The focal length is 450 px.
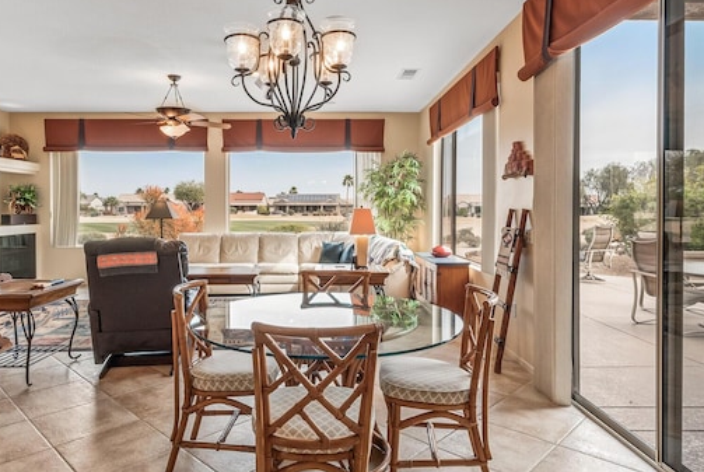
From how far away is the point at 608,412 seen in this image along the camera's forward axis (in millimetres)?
2740

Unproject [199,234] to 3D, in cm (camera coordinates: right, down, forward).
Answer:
(-227, -3, 664)

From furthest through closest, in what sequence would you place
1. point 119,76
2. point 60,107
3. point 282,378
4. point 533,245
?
point 60,107
point 119,76
point 533,245
point 282,378

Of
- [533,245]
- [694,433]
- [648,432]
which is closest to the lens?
[694,433]

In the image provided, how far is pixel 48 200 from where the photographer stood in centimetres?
702

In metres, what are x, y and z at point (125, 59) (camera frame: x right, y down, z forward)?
(-2.31, -1.80, 4.44)

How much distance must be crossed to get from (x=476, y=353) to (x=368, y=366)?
0.62 meters

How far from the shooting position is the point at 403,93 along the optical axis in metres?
5.86

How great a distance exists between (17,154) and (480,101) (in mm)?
6778

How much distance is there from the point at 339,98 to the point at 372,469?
500 centimetres

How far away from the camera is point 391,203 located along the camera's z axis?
21.1 feet

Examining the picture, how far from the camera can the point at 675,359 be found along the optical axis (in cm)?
215

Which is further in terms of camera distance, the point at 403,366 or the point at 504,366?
the point at 504,366

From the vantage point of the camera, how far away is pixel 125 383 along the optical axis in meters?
3.24

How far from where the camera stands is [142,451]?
2342 millimetres

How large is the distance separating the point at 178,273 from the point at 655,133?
10.2 feet

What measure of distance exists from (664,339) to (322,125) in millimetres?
5570

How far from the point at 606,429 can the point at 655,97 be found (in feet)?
5.93

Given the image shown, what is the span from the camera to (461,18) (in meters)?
3.57

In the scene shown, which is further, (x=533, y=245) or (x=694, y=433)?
(x=533, y=245)

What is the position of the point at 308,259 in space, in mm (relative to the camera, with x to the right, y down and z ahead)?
(-635, 332, 6524)

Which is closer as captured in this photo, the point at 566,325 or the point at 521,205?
the point at 566,325

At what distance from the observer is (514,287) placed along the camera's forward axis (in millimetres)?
3520
